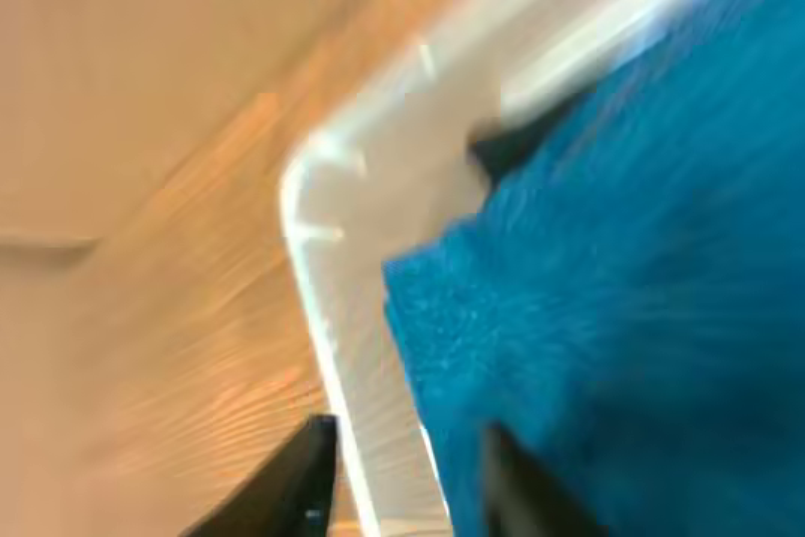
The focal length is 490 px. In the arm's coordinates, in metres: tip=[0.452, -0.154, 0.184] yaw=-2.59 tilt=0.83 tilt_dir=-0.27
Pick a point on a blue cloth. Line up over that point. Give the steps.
Blue cloth: pixel (645, 297)
Going straight down, the gripper lands at: (515, 406)
Offset right in the image ≈ 0.036 m
Offset up in the image ≈ 0.030 m
Image right, in the arm's axes = (cos(yaw), sin(yaw)) = (cos(-2.59), sin(-2.59)) = (-0.852, -0.524)
Image up, in the arm's axes = (-sin(yaw), cos(yaw)) = (0.524, -0.852)
Move = offset right * image right + offset up * image up = 0.036 * (-0.852, -0.524) + 0.030 * (0.524, -0.852) = (-0.015, -0.044) m
Goal = tip + move = (0.452, -0.154) + (-0.015, -0.044) = (0.437, -0.198) m
Length of the move = sqrt((-0.015)^2 + (-0.044)^2) = 0.046 m
Lined up already (within 0.02 m)? 0.046 >= 0.02, so no
